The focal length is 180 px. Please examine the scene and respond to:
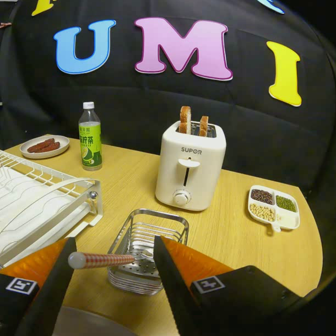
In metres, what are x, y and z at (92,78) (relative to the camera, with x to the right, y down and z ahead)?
(-0.271, -0.409, 0.580)

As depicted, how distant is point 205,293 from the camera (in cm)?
6.3

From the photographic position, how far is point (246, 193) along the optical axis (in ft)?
1.503

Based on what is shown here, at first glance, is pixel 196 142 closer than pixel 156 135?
Yes

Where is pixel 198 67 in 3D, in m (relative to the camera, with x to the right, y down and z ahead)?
(0.131, -0.386, 0.525)

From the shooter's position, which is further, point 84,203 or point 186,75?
point 186,75

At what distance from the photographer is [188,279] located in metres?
0.083

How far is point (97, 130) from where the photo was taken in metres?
0.423

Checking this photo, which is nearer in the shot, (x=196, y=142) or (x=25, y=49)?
(x=196, y=142)

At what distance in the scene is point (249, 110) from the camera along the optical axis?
571 mm

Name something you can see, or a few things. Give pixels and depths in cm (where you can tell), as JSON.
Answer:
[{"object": "spoon", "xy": [114, 260]}, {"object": "table", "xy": [229, 238], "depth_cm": 29.5}, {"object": "wire basket", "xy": [147, 245]}]

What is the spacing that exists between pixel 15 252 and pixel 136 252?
16.1cm

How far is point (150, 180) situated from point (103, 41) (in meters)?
0.622

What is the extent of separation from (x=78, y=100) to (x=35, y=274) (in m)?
0.751

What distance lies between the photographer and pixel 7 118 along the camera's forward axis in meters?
0.662

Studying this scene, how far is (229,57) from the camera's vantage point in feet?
1.611

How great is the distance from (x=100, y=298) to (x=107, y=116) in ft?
2.193

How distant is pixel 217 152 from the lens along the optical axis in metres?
0.301
